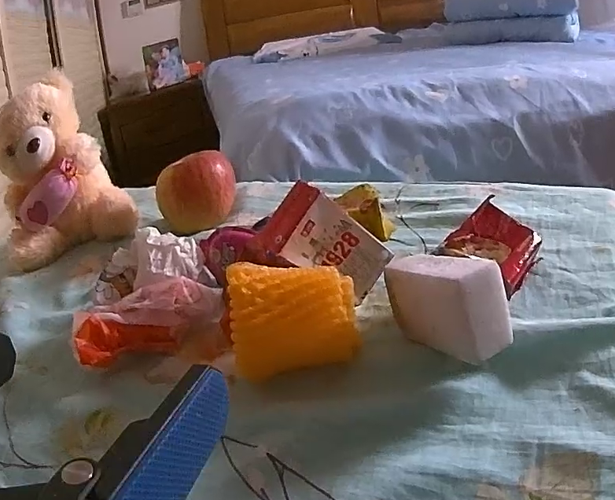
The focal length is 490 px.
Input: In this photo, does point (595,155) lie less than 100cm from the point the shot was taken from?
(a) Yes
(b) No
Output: a
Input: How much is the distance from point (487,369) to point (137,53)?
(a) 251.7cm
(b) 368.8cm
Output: a
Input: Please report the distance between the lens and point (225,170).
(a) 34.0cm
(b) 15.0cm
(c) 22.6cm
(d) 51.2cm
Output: d
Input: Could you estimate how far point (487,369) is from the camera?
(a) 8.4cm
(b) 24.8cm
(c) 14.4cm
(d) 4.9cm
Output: b
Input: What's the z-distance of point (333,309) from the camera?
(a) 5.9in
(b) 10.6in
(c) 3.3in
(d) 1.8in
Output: b
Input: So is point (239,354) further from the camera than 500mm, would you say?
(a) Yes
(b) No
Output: b
